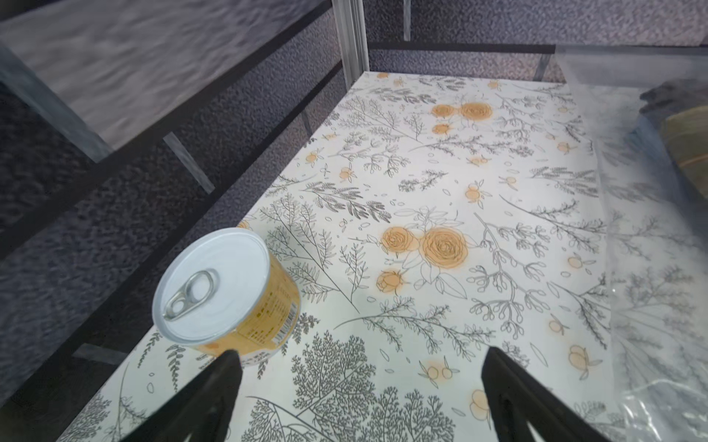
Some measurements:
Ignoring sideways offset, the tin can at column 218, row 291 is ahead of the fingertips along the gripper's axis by 6 cm.
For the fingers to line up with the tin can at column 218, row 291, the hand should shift 9 cm left.
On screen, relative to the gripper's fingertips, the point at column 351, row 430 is lower.
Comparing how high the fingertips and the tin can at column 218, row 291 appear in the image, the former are lower.
